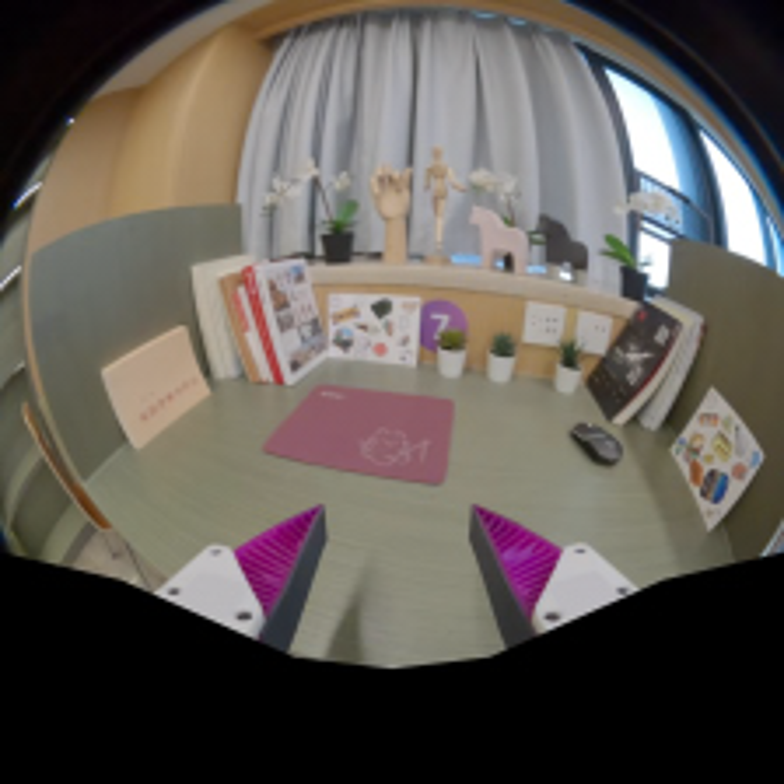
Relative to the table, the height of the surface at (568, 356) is 7 cm.
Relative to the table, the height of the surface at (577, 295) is 20 cm.
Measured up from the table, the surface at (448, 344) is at 7 cm.
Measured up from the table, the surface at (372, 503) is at 0 cm.
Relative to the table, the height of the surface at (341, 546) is 0 cm.
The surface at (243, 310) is 16 cm above the table.
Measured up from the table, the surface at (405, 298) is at 15 cm.
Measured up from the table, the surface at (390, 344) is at 4 cm.
